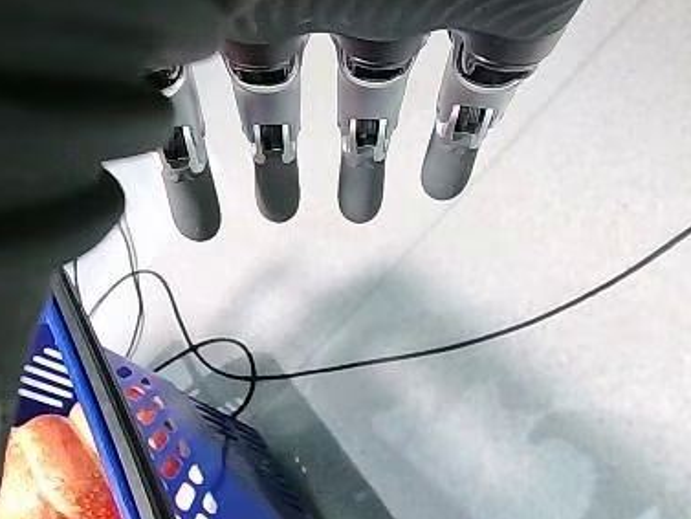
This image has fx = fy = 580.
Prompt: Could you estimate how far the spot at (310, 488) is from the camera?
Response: 68.5 centimetres

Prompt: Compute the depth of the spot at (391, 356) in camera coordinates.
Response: 72.2 centimetres

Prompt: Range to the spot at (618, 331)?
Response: 61.7 centimetres

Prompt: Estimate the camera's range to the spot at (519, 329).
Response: 66.6 centimetres

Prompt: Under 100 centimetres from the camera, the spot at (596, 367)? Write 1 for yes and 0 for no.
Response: 1

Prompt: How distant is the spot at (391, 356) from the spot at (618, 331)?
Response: 25.2 centimetres

